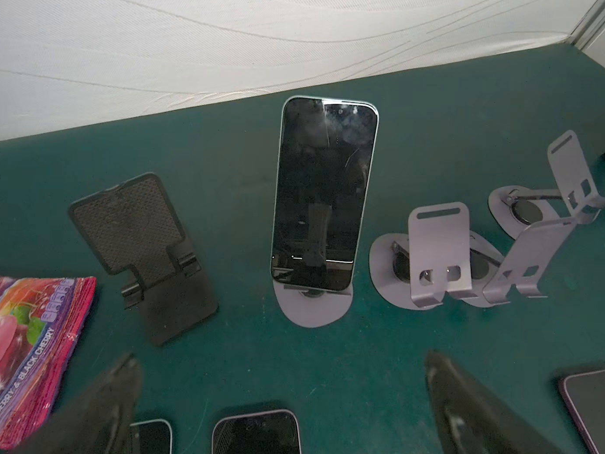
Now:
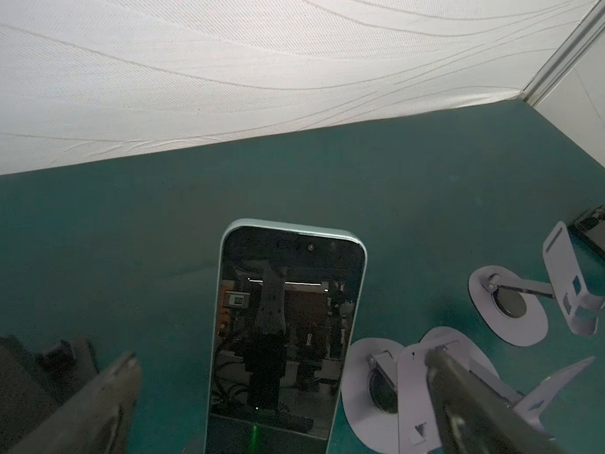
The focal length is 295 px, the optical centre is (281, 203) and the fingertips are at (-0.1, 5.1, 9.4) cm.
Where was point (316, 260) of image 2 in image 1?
[343, 121]
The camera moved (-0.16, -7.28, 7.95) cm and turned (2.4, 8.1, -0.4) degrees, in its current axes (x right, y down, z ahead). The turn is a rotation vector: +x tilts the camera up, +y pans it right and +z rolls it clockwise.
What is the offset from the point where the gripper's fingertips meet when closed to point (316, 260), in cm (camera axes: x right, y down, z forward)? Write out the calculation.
Match in image 1: (343, 121)
Lens distortion: small, but non-square pixels can throw off triangulation
Estimated depth ≈ 14.2 cm
Right of the camera = (x − centre x) × depth ÷ focal length = (316 − 281) × 14.2 ÷ 295 = 1.7 cm
Down from the camera = (y − centre y) × depth ÷ focal length = (260 − 203) × 14.2 ÷ 295 = 2.7 cm
Offset = (right, down, depth) − fingertips = (1.7, 2.7, 14.2) − (-0.1, 5.1, 9.4) = (1.8, -2.4, 4.8) cm
Would the fingertips close on that exact spot? no
